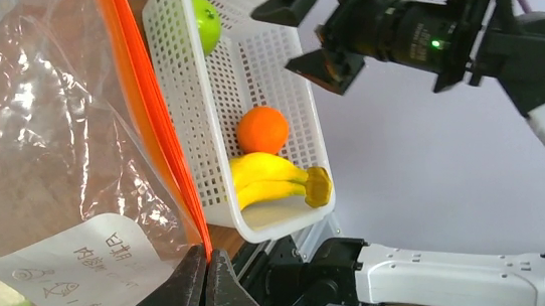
1. With y measured upward from the image's bottom edge, is the y of the apple less than the y of the orange at (262, 128)?
No
2. Which of the apple or the orange at (262, 128) would a wiper moving upward from the image's bottom border reach sooner?
The orange
